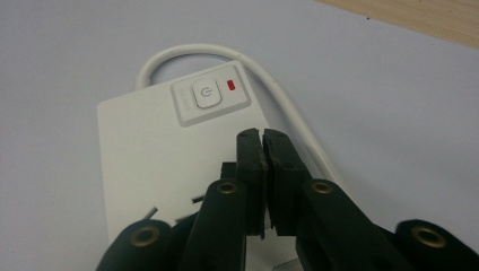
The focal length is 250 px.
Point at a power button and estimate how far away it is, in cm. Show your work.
Pixel: (207, 93)
Opposite edges: (194, 97), (218, 89)
Size in pixels = sqrt((218 - 194)^2 + (97 - 89)^2) = 25 px
Real size ≈ 1.3 cm
Distance from the camera = focal length * real size / size in pixels = 250 * 1.3 / 25 = 13.0 cm
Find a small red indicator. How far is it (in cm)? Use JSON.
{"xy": [229, 81], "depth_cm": 13.2}
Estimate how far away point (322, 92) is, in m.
0.158
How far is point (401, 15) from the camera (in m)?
0.204
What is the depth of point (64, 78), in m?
0.177
